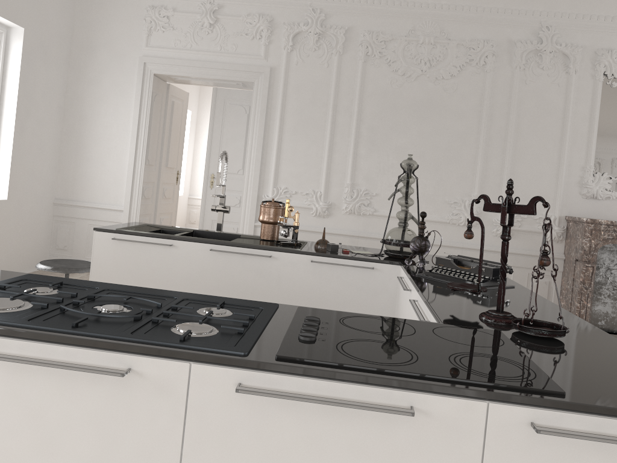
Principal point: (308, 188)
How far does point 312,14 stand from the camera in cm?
609

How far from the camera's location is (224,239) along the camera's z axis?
373cm

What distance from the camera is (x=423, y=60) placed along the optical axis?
600cm

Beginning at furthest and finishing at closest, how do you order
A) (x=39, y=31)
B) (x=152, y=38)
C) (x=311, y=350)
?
1. (x=152, y=38)
2. (x=39, y=31)
3. (x=311, y=350)

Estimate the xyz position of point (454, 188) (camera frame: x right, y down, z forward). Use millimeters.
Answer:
(1642, -5, 5986)

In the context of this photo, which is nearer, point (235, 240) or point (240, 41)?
point (235, 240)

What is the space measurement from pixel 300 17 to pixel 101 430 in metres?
5.57

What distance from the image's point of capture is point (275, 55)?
6162 mm

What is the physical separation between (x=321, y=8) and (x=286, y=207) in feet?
11.3

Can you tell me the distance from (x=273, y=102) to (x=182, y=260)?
3273mm

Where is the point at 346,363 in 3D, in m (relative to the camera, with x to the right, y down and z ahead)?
(0.08, 0.38, 1.17)

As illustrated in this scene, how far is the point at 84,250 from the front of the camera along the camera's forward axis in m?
6.33

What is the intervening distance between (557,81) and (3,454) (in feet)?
20.0

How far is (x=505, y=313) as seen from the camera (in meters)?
1.81

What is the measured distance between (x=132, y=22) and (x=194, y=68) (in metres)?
0.95

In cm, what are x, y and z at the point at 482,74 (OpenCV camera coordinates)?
(195, -128, 596)

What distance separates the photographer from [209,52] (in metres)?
6.19

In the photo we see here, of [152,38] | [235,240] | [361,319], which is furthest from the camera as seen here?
[152,38]

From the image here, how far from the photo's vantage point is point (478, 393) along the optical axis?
1.11 metres

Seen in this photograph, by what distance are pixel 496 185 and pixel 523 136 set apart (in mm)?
618

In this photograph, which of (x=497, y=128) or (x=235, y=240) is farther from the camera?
(x=497, y=128)

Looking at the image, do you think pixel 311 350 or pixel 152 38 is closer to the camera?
pixel 311 350

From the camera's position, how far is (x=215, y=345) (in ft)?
4.01
